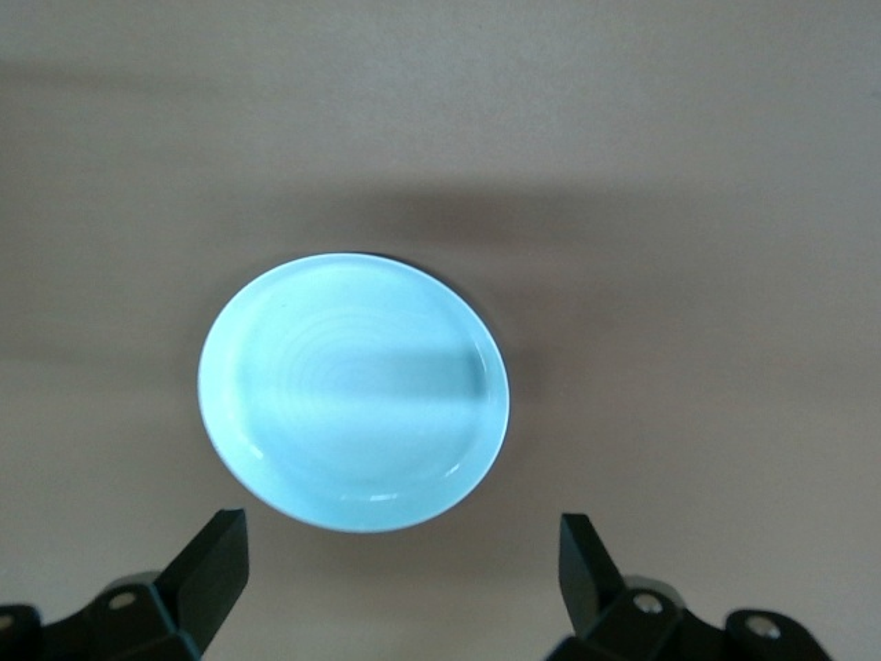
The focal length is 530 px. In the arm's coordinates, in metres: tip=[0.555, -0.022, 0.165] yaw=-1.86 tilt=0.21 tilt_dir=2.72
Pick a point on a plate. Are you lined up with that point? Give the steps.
Plate: at (354, 391)
Going straight down, the gripper lands at: (430, 343)
Error right in the picture ≈ -0.049 m
Error up in the picture ≈ -0.032 m
Picture right, in the arm's axes = (cos(yaw), sin(yaw)) = (cos(-1.86), sin(-1.86)) = (-0.285, -0.958)
Picture up, in the arm's axes = (-sin(yaw), cos(yaw)) = (0.958, -0.285)
Move = error right * picture right + error up * picture up = -0.049 * (-0.285, -0.958) + (-0.032) * (0.958, -0.285) = (-0.017, 0.056) m
New position = tip + move = (0.555, -0.022) + (-0.017, 0.056) = (0.538, 0.034) m
Length of the move = sqrt((-0.017)^2 + 0.056^2) = 0.059 m
Lined up (within 0.02 m)? 0.059 >= 0.02, so no
